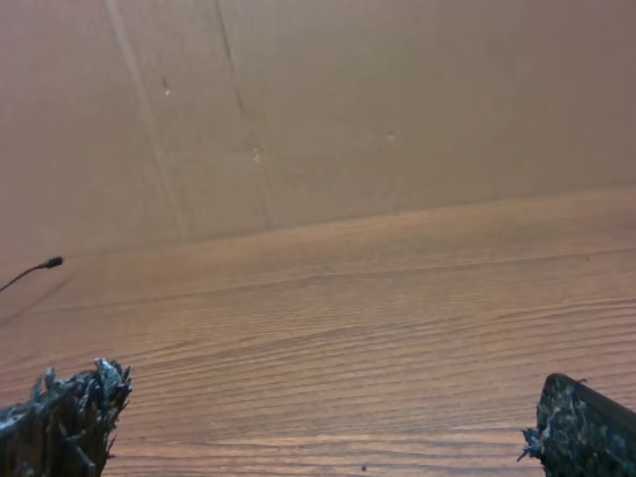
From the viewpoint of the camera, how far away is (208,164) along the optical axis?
24.82 inches

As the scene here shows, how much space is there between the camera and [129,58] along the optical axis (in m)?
0.579

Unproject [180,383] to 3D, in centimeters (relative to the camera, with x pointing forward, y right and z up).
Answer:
(38.5, -12.1, -12.9)

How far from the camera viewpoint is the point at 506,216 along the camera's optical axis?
0.545 metres

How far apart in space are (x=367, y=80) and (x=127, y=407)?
0.455 m

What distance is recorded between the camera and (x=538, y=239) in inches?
19.05

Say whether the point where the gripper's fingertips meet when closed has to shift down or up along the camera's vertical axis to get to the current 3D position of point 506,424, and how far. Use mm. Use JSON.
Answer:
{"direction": "down", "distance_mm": 90}

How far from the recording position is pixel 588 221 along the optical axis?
0.495 m

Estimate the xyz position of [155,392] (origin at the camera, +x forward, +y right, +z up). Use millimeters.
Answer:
(381, -142, -135)

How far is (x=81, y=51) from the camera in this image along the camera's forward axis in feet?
1.908

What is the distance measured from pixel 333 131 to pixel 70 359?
16.23 inches

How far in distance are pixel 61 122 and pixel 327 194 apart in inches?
15.71

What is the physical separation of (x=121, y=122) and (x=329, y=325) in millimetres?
432

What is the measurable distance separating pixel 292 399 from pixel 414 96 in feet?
1.332

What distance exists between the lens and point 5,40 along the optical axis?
1.928ft

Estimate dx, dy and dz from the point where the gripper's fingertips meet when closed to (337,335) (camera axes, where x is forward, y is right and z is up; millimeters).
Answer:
(307, 16, -57)

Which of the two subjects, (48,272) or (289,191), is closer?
(289,191)

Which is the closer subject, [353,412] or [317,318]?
[353,412]

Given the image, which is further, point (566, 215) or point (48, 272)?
point (48, 272)

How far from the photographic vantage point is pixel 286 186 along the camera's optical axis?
630 millimetres

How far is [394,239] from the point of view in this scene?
1.818ft

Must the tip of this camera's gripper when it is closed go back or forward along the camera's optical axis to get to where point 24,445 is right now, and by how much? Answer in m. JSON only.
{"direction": "back", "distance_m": 0.027}

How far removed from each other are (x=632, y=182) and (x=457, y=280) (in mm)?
329

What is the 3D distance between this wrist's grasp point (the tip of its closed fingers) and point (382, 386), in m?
0.258

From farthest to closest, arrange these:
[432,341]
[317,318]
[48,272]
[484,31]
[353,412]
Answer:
[48,272] → [484,31] → [317,318] → [432,341] → [353,412]

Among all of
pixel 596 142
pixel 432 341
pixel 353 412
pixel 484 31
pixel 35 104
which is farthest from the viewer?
pixel 35 104

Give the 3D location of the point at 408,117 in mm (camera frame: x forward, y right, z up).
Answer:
(568, 121, 161)
